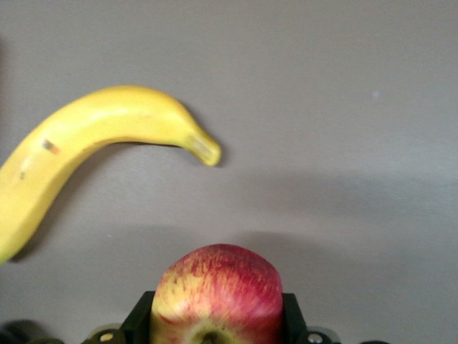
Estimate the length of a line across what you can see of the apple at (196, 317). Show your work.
Physical size ≈ 5.5 cm
Edges: (151, 317), (281, 317)
Size in pixels = 281 − 151 = 130 px
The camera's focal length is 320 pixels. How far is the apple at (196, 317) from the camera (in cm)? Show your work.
Depth = focal length × physical size ÷ size in pixels = 320 × 5.5 ÷ 130 = 13.5 cm
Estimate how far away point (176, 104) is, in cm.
21.6
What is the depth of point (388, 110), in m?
0.24
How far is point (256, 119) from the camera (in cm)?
24.1
